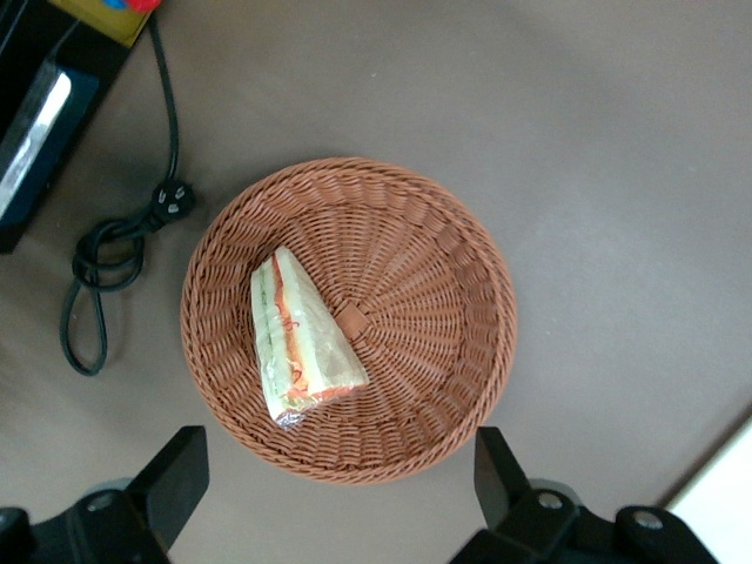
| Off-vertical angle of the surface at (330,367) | 8° |
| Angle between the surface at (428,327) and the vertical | 82° |
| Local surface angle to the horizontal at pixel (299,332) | 47° |
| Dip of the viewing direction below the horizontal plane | 80° |
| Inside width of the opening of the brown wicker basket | 27.3 centimeters |
